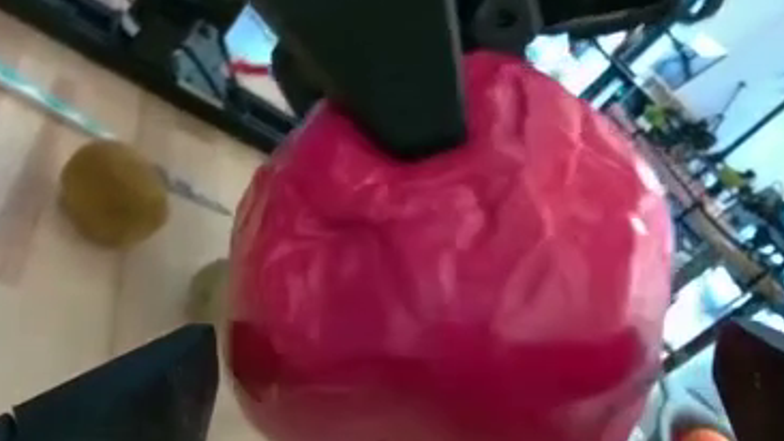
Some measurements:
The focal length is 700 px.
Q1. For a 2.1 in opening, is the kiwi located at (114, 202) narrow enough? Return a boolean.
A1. False

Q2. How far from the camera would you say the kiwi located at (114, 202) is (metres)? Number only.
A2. 0.446

